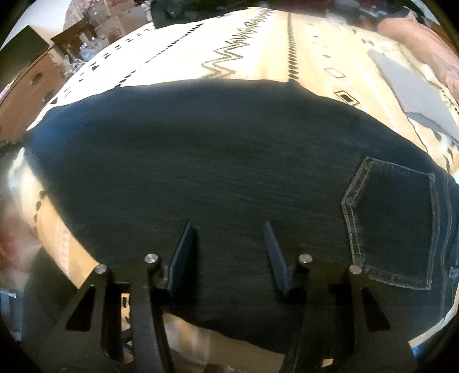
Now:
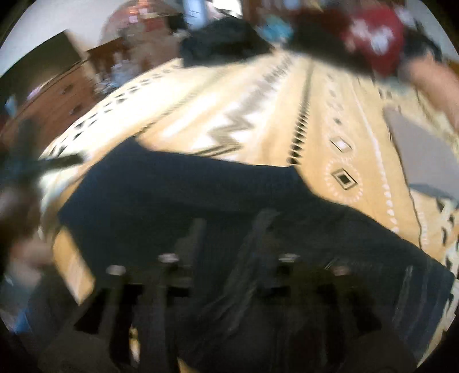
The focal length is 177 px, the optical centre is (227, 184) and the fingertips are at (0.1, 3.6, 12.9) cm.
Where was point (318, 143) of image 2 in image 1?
[312, 70]
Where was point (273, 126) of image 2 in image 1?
[264, 55]
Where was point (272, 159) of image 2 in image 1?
[270, 78]
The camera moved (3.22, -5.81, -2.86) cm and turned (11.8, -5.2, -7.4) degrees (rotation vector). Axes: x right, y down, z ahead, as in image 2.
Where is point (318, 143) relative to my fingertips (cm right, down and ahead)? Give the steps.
Same point in image 1: (312, 70)
Lens distortion: too large to triangulate
Estimated depth ≈ 29.4 cm
Right of the camera ≈ 17.0 cm
Down from the camera ≈ -7.6 cm
From the fingertips = (right, down, depth) − fingertips = (17.0, -7.6, 29.4) − (0.1, 3.6, 12.9) = (16.9, -11.2, 16.5) cm
Between the fingers? no
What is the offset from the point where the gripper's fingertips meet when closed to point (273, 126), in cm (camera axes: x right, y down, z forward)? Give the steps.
Same point in image 1: (264, 55)
Lens distortion: too large to triangulate
Estimated depth ≈ 32.7 cm
Right of the camera ≈ 9.2 cm
Down from the camera ≈ -11.4 cm
From the fingertips = (right, down, depth) − fingertips = (9.2, -11.4, 32.7) − (0.1, 3.6, 12.9) = (9.1, -15.0, 19.8) cm
Between the fingers? no
